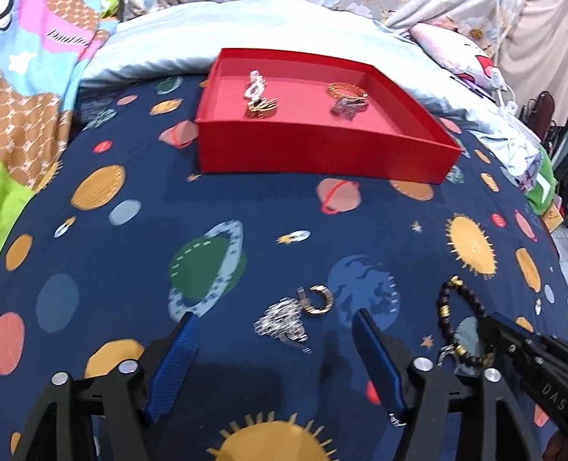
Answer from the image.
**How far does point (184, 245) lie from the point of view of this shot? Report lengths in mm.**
157 millimetres

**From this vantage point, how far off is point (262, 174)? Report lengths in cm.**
20.5 centimetres

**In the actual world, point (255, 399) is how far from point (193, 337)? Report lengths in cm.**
4.8 centimetres

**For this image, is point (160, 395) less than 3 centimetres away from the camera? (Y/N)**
N

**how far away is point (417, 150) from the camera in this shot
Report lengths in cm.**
19.8 centimetres

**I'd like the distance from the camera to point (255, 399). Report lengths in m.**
0.110 metres

